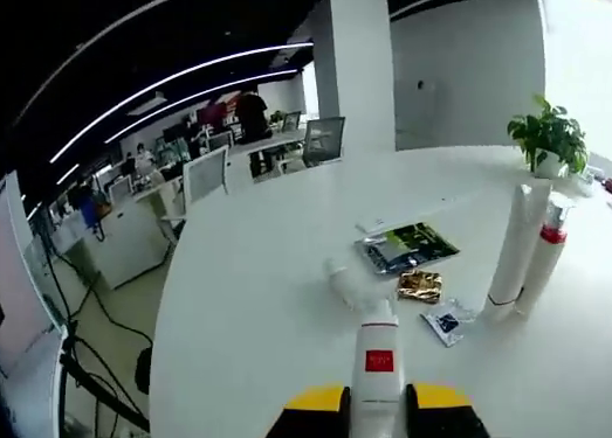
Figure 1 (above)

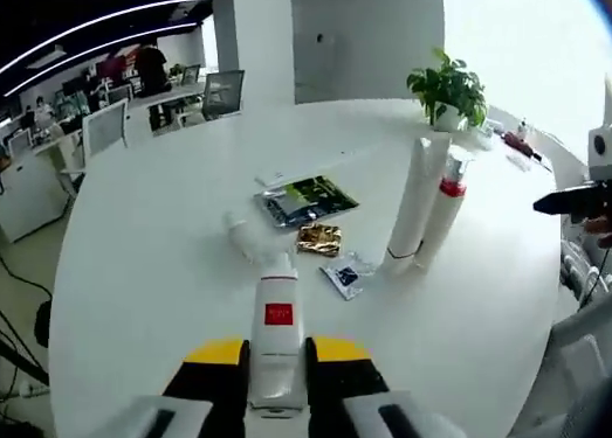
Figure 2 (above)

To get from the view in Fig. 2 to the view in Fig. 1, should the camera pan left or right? left
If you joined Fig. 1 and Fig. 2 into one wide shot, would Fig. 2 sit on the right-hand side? yes
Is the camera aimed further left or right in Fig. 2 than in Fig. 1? right
